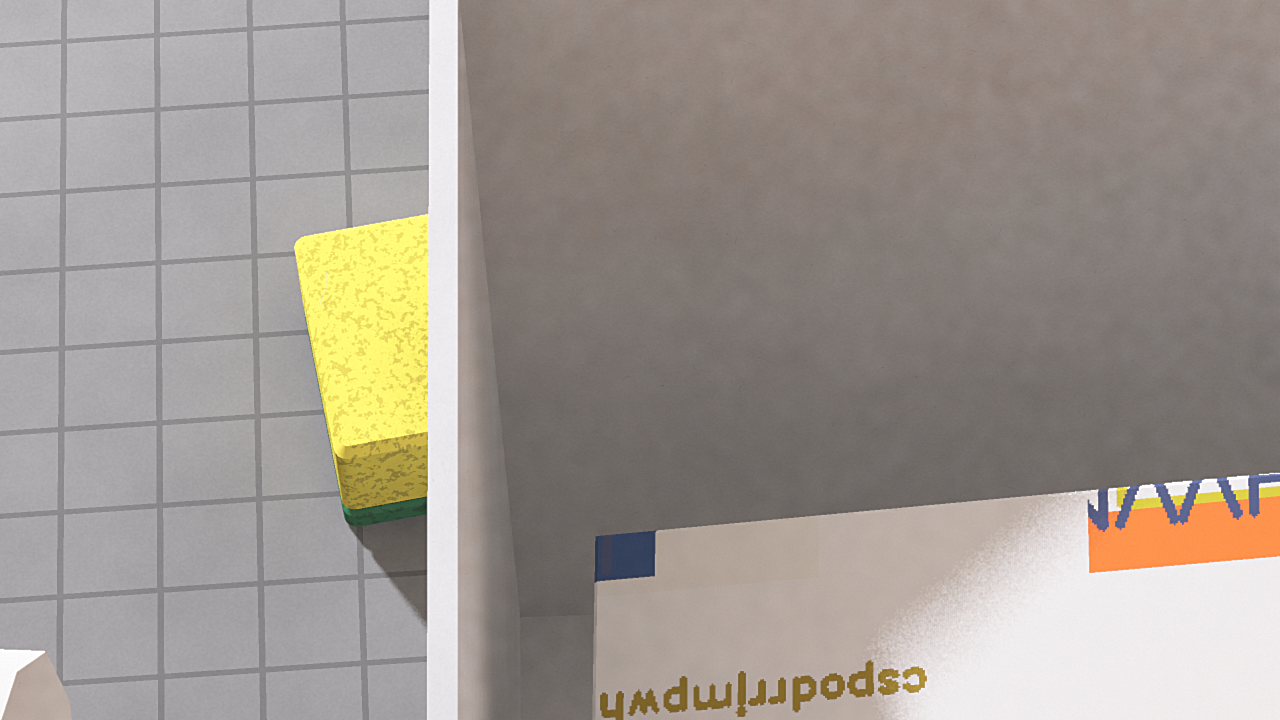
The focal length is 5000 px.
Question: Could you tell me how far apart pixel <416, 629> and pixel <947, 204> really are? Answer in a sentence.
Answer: The vector from pixel <416, 629> to pixel <947, 204> has a length of 18.3 cm.

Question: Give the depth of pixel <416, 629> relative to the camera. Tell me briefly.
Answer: The camera's distance to pixel <416, 629> comes out to 106.1 cm.

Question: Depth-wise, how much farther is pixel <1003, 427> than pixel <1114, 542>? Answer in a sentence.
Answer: Taking pixel <1114, 542> as the reference, pixel <1003, 427> is farther away by 13.3 cm.

